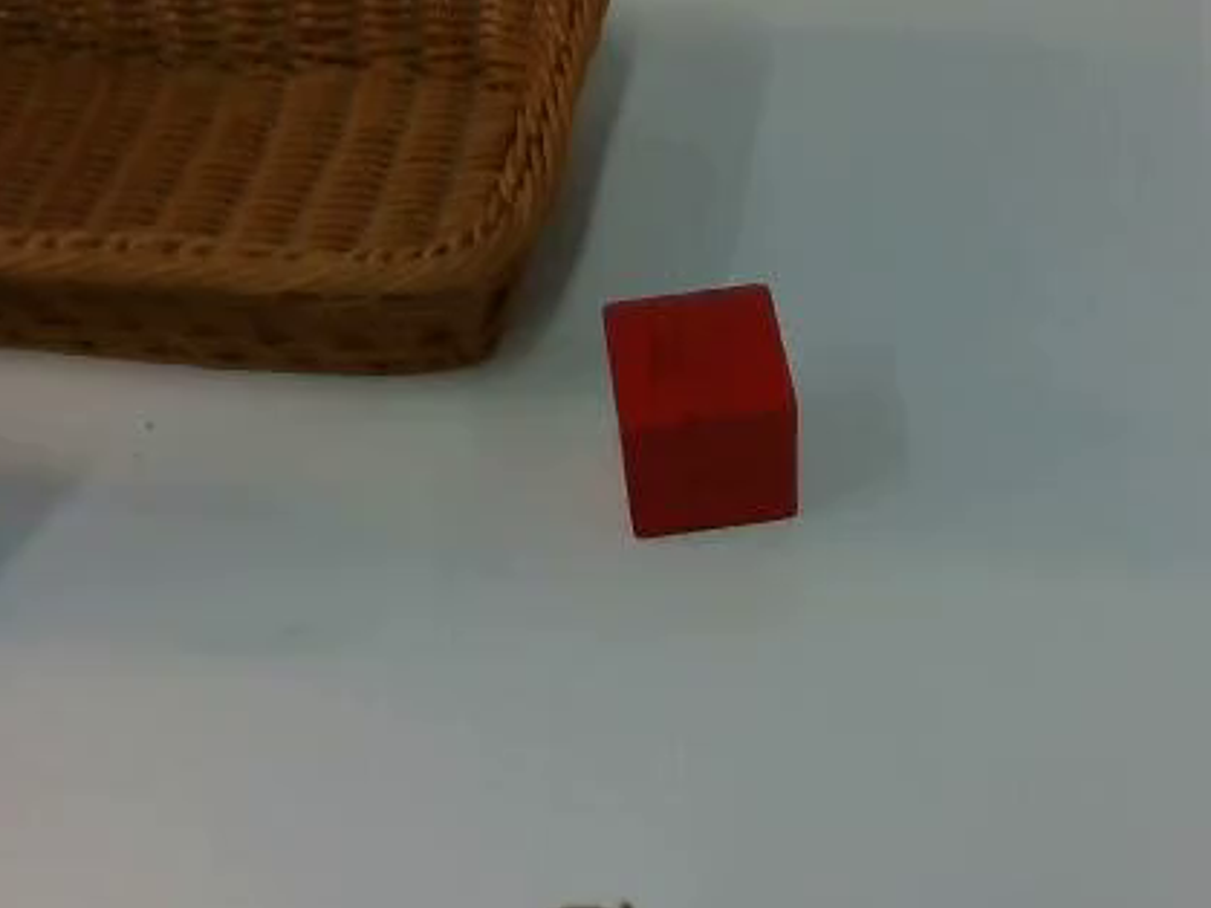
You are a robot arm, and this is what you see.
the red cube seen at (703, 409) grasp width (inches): 1.9
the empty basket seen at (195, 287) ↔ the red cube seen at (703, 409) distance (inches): 5.9
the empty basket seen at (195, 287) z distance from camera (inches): 19.7
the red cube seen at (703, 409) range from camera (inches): 18.6
